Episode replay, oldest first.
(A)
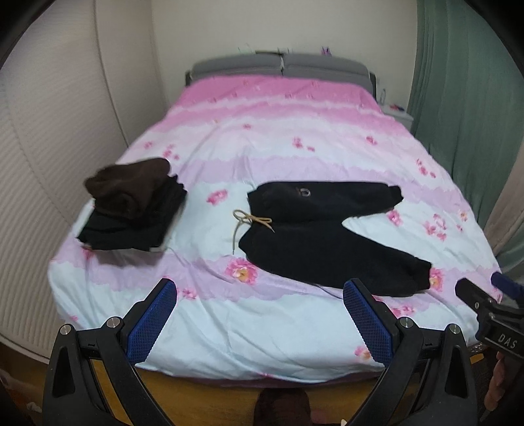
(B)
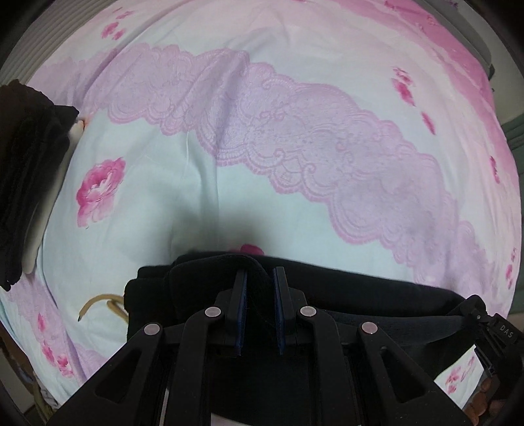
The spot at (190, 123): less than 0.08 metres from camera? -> no
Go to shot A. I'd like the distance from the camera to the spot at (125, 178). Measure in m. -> 0.453 metres or so.
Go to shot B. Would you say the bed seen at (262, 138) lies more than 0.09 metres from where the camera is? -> yes
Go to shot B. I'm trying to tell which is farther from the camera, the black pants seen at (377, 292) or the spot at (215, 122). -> I'd go with the spot at (215, 122).
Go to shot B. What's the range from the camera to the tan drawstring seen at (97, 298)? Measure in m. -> Its depth is about 0.141 metres.
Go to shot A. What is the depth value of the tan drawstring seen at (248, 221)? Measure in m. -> That's 0.528 metres.
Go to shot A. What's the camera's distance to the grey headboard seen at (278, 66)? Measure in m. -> About 1.447 metres from the camera.
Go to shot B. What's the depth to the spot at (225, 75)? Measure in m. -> 0.167 metres from the camera.
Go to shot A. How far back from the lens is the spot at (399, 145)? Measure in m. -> Close to 0.735 metres.
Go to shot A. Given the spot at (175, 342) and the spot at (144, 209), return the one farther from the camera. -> The spot at (144, 209) is deeper.
